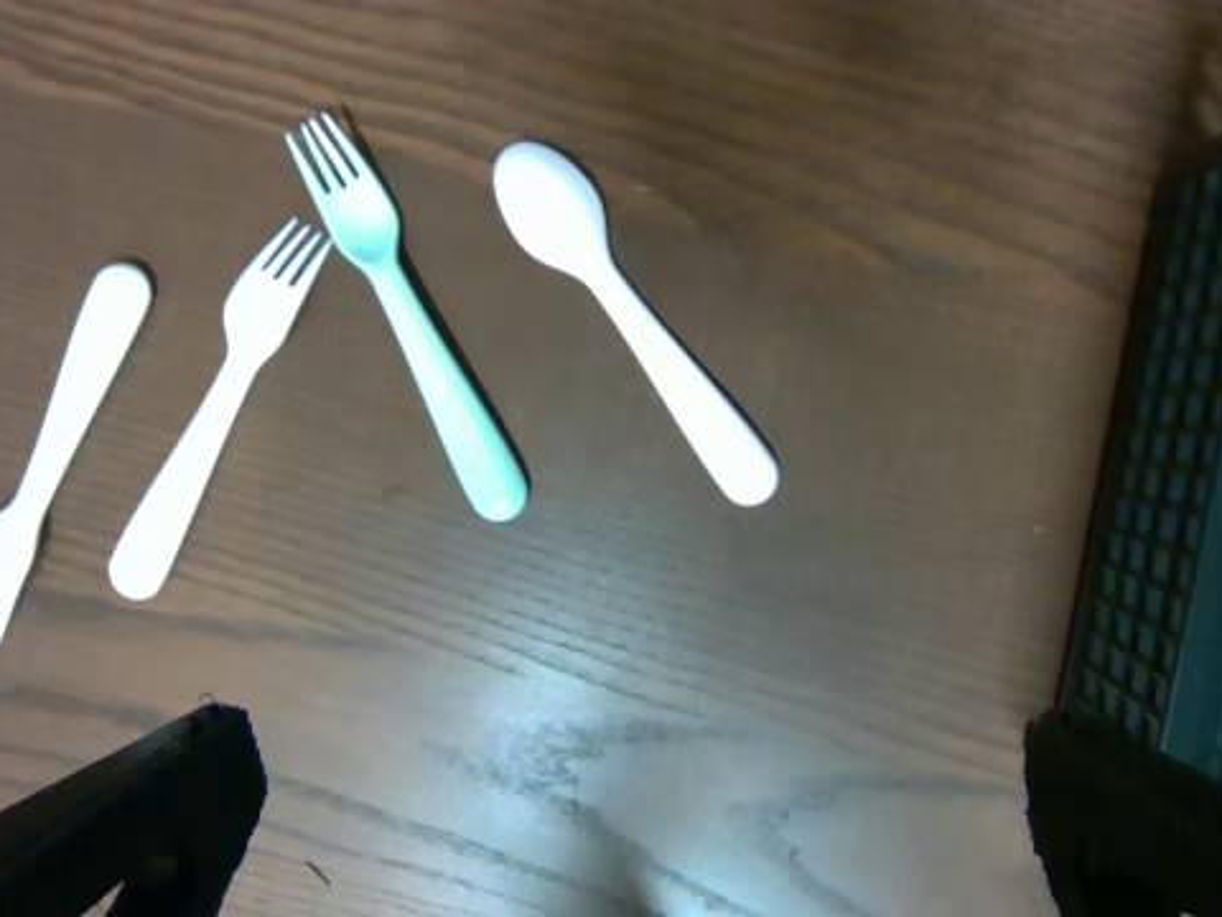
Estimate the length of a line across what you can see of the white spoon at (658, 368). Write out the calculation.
Physical span ≈ 16.0 cm
Edge pixels: (510, 145), (750, 506)
Span in the image = √((750 − 510)² + (506 − 145)²) = 433 px
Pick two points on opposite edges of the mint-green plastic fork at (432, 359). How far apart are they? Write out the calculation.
Physical span ≈ 16.6 cm
Edge pixels: (311, 118), (511, 517)
Span in the image = √((511 − 311)² + (517 − 118)²) = 446 px
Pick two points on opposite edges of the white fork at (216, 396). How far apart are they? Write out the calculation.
Physical span ≈ 16.1 cm
Edge pixels: (119, 593), (302, 225)
Span in the image = √((302 − 119)² + (593 − 225)²) = 411 px
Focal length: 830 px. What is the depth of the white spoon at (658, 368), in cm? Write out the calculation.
Distance = focal length × physical span ÷ span in the image = 830 × 16.0 ÷ 433 = 30.7 cm
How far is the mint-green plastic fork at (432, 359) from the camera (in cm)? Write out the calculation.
Distance = focal length × physical span ÷ span in the image = 830 × 16.6 ÷ 446 = 30.9 cm
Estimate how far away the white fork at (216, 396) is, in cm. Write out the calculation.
Distance = focal length × physical span ÷ span in the image = 830 × 16.1 ÷ 411 = 32.5 cm
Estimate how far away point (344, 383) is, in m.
0.315
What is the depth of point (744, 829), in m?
0.321
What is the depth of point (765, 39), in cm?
30.0
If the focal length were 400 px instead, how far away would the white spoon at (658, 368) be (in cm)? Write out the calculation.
Distance = focal length × physical span ÷ span in the image = 400 × 16.0 ÷ 433 = 14.8 cm
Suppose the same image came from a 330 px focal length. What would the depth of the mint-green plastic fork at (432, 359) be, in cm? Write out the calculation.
Distance = focal length × physical span ÷ span in the image = 330 × 16.6 ÷ 446 = 12.3 cm
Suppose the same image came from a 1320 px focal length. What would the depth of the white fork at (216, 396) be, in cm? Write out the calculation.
Distance = focal length × physical span ÷ span in the image = 1320 × 16.1 ÷ 411 = 51.7 cm
